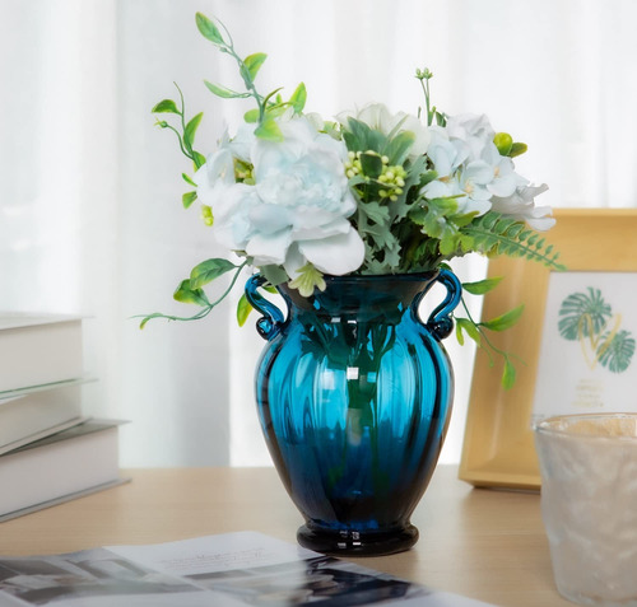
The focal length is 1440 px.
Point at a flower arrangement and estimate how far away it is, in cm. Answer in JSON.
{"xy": [352, 192], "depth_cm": 100.9}
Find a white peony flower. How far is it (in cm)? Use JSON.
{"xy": [286, 200], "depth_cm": 98.4}
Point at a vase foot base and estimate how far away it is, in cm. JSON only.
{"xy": [357, 541], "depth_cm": 109.0}
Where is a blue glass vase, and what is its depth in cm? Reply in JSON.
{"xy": [356, 405], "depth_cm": 106.1}
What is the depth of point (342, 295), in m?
1.06
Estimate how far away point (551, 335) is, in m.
1.30
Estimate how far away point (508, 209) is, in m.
1.08
